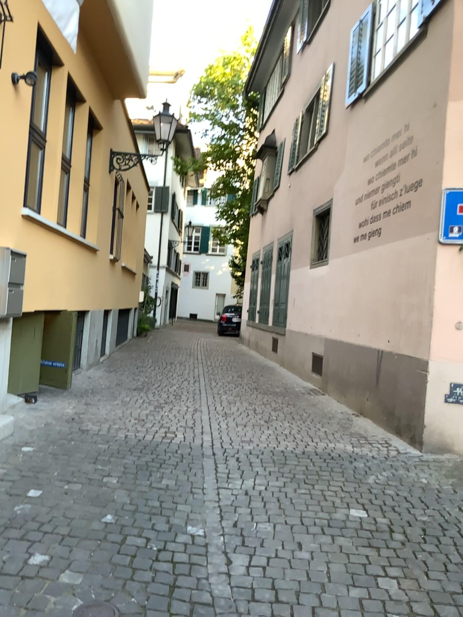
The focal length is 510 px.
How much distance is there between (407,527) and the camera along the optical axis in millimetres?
3287

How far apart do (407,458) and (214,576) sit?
2.80 meters

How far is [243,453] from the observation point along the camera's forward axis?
4590 millimetres

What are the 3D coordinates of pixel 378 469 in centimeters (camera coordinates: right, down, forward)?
(128, 145, 442)

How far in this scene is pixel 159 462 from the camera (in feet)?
13.6

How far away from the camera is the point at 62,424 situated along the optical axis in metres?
4.97

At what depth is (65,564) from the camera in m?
2.49

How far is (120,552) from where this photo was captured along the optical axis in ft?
8.86

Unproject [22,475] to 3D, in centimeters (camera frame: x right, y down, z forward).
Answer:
(-146, 121, 358)

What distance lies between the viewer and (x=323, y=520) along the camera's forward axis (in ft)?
10.9

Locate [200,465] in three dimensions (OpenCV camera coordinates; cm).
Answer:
(-25, 134, 420)

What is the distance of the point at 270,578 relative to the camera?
8.62 ft

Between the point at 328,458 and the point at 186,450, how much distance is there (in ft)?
4.20

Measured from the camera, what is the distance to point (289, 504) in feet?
11.7
